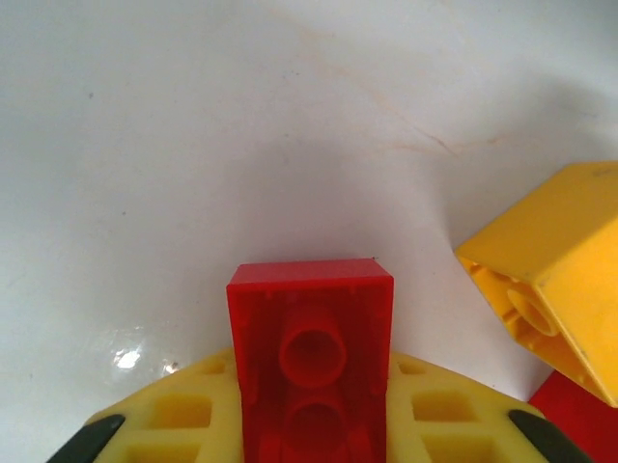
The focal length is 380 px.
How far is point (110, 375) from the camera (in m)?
0.10
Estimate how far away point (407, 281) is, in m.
0.10
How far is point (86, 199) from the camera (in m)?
0.09
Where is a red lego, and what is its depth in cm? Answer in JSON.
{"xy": [310, 322], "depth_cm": 6.7}
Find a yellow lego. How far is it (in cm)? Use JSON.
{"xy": [542, 262], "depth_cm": 6.9}
